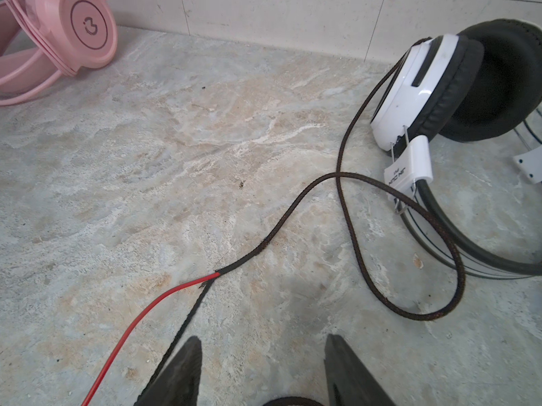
**How far forward along the approach axis does the white-and-black headphones located at x=442, y=90 sit relative to the gripper's fingertips?**
~5.6 inches.

**to point at the white-and-black headphones located at x=442, y=90 how must the gripper move in left right and up down**
Right by 5.7 inches / up by 3.6 inches.

